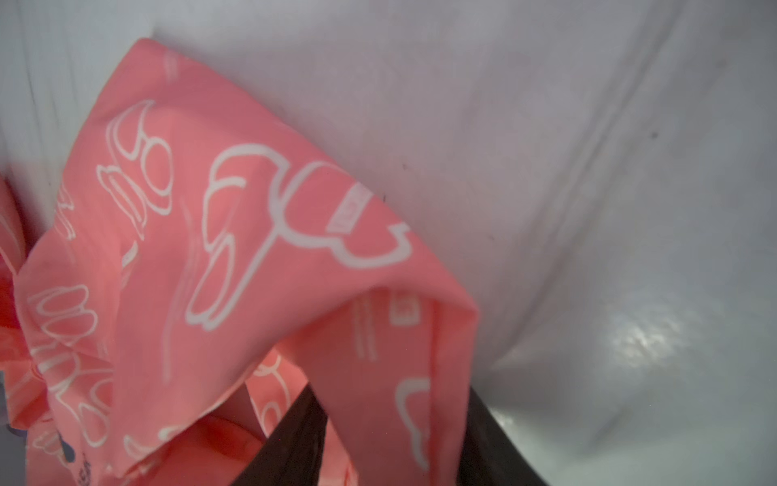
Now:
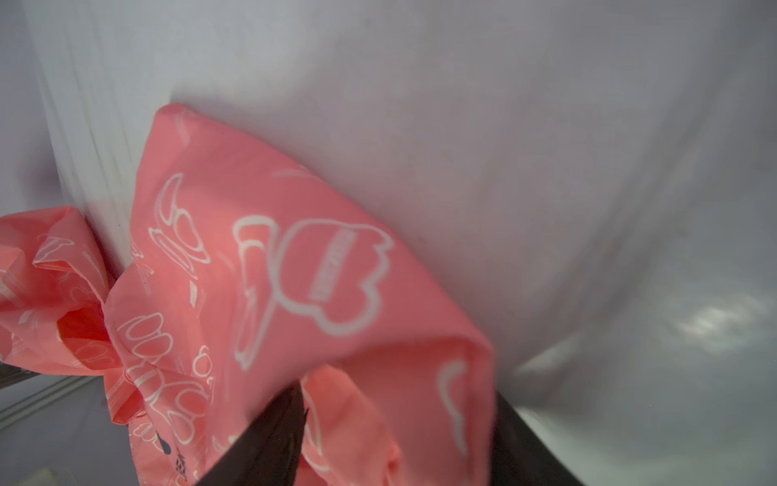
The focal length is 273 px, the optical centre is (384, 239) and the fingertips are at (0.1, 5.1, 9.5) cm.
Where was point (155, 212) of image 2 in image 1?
[111, 145]
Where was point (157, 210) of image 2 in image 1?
[115, 142]
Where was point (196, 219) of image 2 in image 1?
[174, 149]
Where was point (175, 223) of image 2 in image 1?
[143, 155]
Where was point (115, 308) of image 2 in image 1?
[30, 274]
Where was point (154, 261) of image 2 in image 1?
[91, 215]
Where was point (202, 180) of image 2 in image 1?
[181, 105]
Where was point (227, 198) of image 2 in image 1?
[215, 124]
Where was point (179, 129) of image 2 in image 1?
[155, 58]
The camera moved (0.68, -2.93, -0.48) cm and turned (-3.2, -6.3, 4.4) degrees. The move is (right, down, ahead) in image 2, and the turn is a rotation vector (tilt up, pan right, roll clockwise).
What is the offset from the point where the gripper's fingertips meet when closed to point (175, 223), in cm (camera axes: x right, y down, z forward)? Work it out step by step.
In image 1: (143, 155)
Lens distortion: small
Without the rotation = (143, 155) rotated by (3.2, 6.3, -4.4) degrees = (183, 162)
Parallax in y = 162 - 223 = -61 px
Pixels from centre = 162 - 239 = -77 px
Depth = (focal length * move down - pixels from centre * move ahead) / parallax = (273 * (-2.93) - (-77) * (-0.48)) / (-61) = (-799.89 - 36.96) / (-61) = -836.85 / (-61) = 13.7 cm
Right of the camera = (x - centre x) * depth / focal length = (175 - 384) * 13.7 / 273 = -10.5 cm
Down from the camera = (y - centre y) * depth / focal length = (223 - 239) * 13.7 / 273 = -0.8 cm
From the fingertips = (right, down, depth) - fingertips = (-10.5, -0.8, 13.7) - (0.1, 5.1, 9.5) = (-10.6, -5.9, 4.2) cm
Between the fingers? no
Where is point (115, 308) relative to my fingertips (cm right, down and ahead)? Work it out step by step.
In image 1: (30, 274)
Lens distortion: small, but non-square pixels can throw off triangulation
Estimated depth ~ 21.6 cm
Right of the camera ~ -21.4 cm
Down from the camera ~ 5.1 cm
From the fingertips = (right, down, depth) - fingertips = (-21.4, 5.1, 21.6) - (0.1, 5.1, 9.5) = (-21.5, 0.0, 12.1) cm
Between the fingers? no
